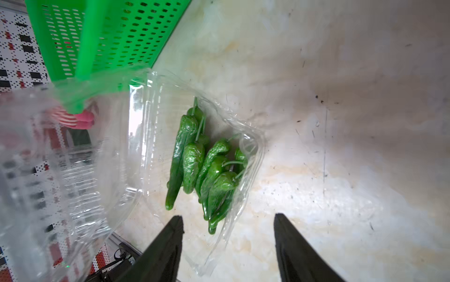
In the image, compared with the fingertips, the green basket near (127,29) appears higher.
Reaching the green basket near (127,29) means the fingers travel 4.0 inches left, 4.3 inches up and 5.0 inches forward.
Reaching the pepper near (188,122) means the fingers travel 1.8 inches left, 0.9 inches up and 4.3 inches forward.
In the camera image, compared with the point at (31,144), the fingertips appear lower.
